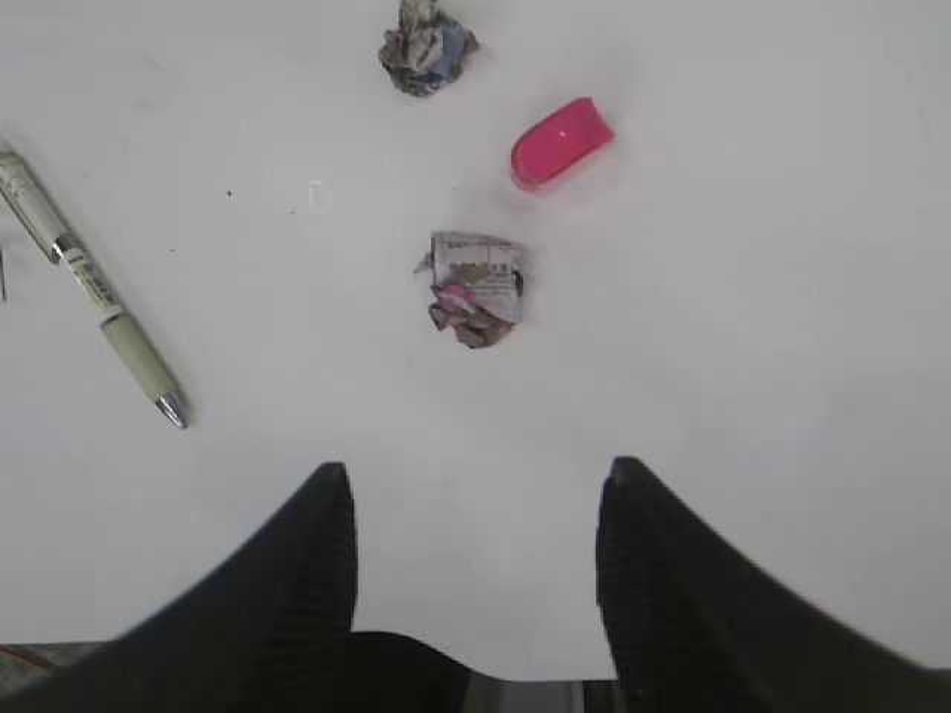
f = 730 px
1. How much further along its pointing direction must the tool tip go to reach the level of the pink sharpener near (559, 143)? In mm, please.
approx. 159 millimetres
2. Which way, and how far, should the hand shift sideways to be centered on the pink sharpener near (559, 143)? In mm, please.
34 millimetres right
